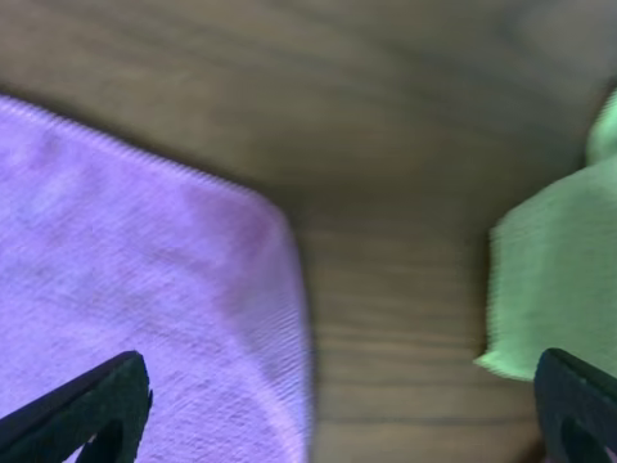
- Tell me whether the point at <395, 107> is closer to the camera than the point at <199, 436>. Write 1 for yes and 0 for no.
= 0
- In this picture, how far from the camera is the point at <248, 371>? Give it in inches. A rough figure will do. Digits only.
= 7
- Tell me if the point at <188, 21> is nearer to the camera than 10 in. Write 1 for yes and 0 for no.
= 1
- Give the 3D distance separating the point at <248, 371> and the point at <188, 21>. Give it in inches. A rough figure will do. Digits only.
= 6
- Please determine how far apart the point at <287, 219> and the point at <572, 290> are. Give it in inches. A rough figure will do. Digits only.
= 5
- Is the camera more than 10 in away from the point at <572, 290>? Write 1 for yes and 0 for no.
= 0
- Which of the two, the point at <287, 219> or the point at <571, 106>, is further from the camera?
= point at <571, 106>
